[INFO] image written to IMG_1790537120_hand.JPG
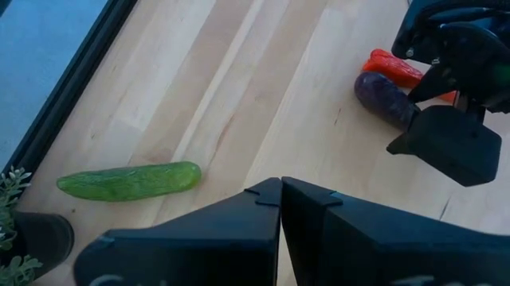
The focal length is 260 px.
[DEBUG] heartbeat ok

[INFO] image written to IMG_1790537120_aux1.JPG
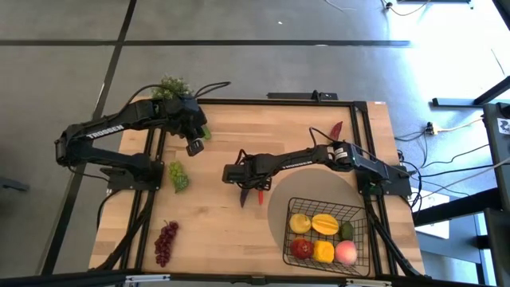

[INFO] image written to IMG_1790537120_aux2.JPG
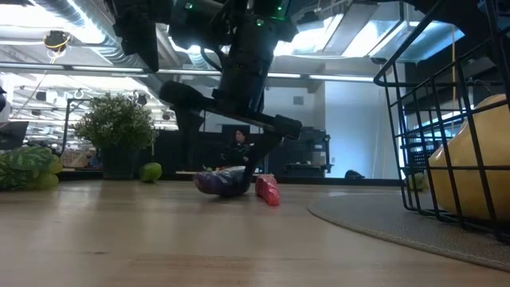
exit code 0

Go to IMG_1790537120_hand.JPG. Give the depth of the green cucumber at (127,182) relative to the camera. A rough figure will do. 11 in
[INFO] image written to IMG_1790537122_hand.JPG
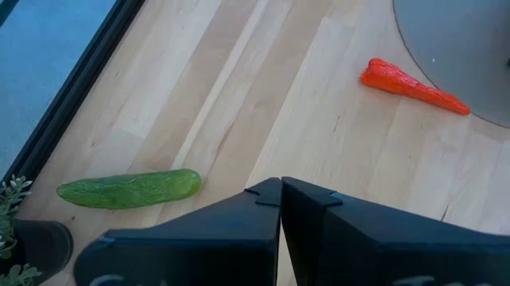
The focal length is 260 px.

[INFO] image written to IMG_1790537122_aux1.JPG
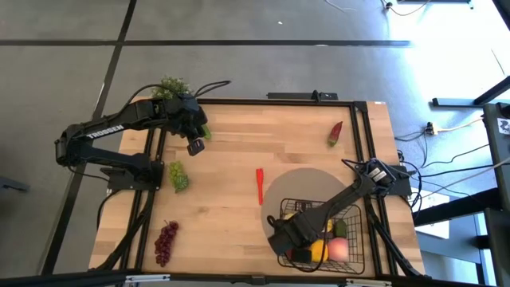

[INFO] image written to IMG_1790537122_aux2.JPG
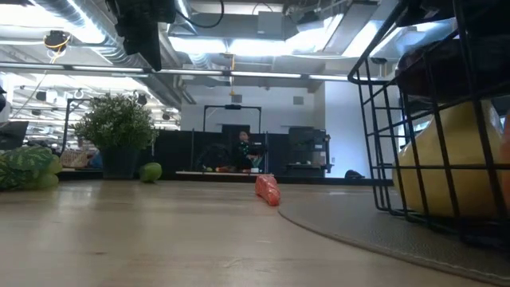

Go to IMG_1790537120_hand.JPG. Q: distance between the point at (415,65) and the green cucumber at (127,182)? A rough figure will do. 15 in
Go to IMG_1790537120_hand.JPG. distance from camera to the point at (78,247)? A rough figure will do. 12 in
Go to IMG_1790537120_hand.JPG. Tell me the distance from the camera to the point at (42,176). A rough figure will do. 13 in
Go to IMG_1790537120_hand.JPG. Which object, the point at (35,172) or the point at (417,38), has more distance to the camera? The point at (35,172)
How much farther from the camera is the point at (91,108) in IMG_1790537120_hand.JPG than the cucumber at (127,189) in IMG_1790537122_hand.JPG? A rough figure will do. 2 in
